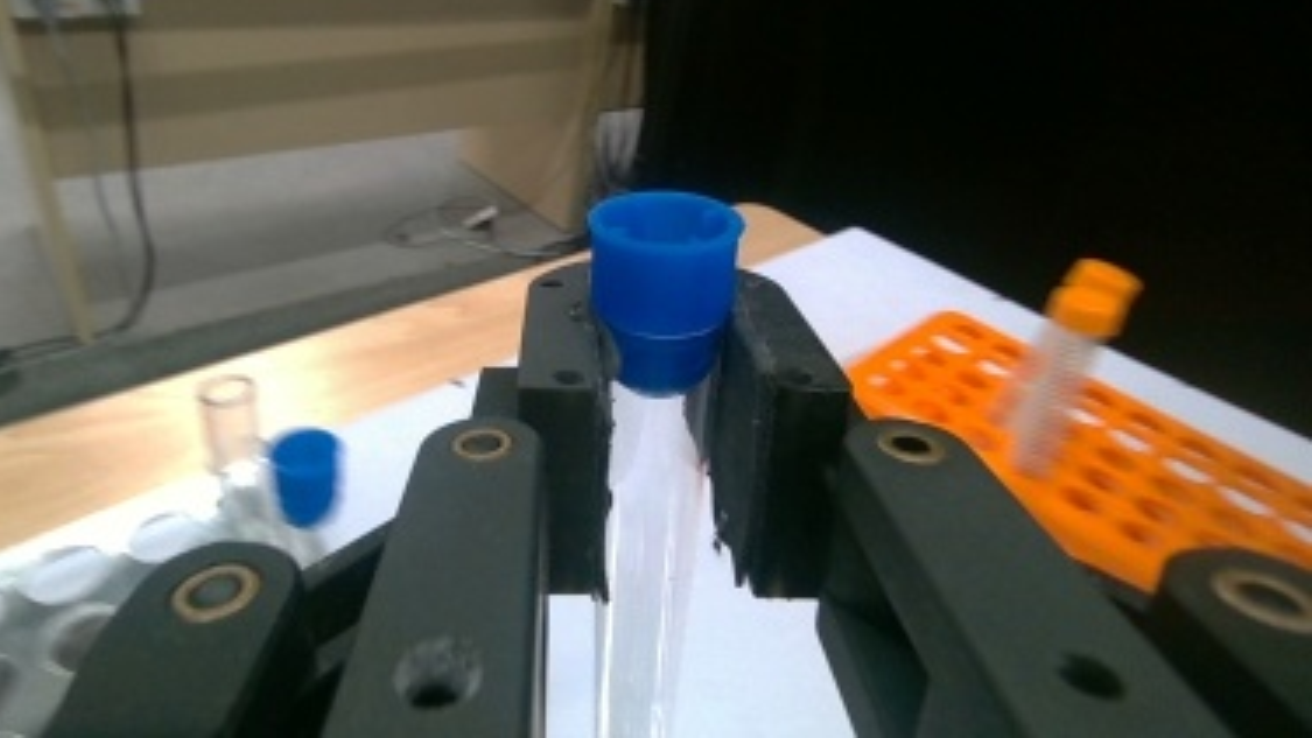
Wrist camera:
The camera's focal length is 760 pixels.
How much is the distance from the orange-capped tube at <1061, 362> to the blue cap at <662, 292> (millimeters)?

~274 millimeters.

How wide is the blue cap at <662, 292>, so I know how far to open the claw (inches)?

~0.7 inches.

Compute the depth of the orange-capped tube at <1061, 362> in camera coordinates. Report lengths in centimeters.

~29.2 centimeters.

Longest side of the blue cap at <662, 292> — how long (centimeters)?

~2.5 centimeters.

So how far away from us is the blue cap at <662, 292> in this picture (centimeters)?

~8.7 centimeters.

